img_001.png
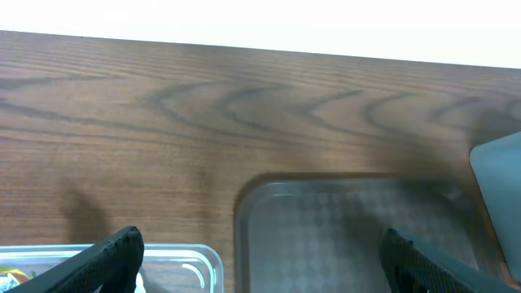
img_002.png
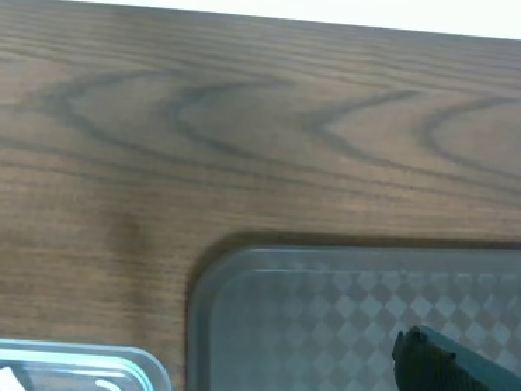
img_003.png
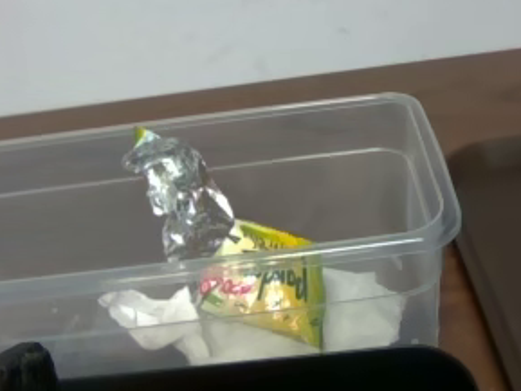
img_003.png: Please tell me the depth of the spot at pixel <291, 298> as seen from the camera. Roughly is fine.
It's about 255 millimetres away.
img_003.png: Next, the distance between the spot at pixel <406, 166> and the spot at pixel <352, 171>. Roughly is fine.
Straight line: 35 millimetres.
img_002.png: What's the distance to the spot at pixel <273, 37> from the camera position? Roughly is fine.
About 388 millimetres from the camera.
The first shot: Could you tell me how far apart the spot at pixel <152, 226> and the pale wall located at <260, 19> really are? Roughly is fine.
Close to 287 millimetres.
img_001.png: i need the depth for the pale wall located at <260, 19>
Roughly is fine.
Estimated at 351 millimetres.
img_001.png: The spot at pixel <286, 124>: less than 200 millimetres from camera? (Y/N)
N
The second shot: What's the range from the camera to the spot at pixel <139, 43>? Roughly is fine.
Around 359 millimetres.
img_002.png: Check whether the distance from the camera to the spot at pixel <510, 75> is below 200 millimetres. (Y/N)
N
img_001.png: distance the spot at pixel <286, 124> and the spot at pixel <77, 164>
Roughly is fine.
Straight line: 252 millimetres.
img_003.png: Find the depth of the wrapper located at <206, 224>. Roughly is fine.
Estimated at 324 millimetres.
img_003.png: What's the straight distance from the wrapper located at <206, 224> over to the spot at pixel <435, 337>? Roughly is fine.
About 133 millimetres, straight-line.
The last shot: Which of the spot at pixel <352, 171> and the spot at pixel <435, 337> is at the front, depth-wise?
The spot at pixel <435, 337>.
